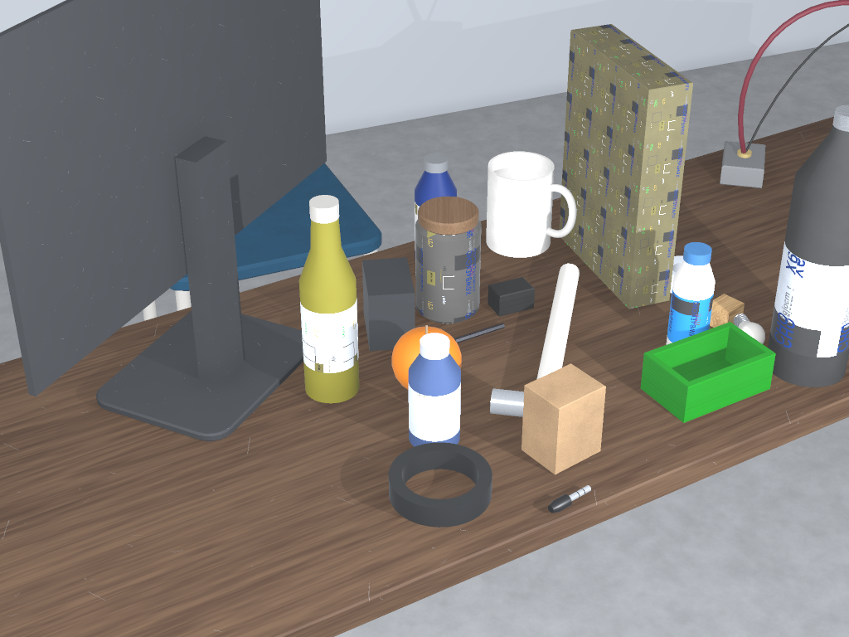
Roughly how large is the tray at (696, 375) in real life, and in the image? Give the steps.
Real span ≈ 14.0 cm
Edge pixels: (647, 394), (768, 348)
Span in pixels = √((768 - 647)² + (394 - 348)²) = 129 px
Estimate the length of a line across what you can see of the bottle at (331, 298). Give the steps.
Real span ≈ 5.8 cm
Edge pixels: (300, 300), (356, 298)
Span in pixels = √((356 - 300)² + (300 - 298)²) = 56 px
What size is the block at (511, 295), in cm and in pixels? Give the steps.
Real span ≈ 5.7 cm
Edge pixels: (487, 302), (534, 290)
Span in pixels = √((534 - 487)² + (302 - 290)²) = 49 px
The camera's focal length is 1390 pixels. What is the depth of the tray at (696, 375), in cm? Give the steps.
Distance = focal length · real span / span in pixels = 1390 · 14.0 / 129 = 150.9 cm
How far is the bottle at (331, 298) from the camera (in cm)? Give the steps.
Distance = focal length · real span / span in pixels = 1390 · 5.8 / 56 = 144.0 cm
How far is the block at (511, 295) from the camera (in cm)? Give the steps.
Distance = focal length · real span / span in pixels = 1390 · 5.7 / 49 = 161.7 cm
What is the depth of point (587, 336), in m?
1.63
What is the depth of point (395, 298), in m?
1.57
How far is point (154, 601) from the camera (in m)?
1.26
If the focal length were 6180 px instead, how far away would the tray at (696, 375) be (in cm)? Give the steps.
Distance = focal length · real span / span in pixels = 6180 · 14.0 / 129 = 670.7 cm
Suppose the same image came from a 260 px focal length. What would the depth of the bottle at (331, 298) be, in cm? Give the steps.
Distance = focal length · real span / span in pixels = 260 · 5.8 / 56 = 26.9 cm
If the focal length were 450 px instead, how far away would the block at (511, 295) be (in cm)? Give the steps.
Distance = focal length · real span / span in pixels = 450 · 5.7 / 49 = 52.3 cm
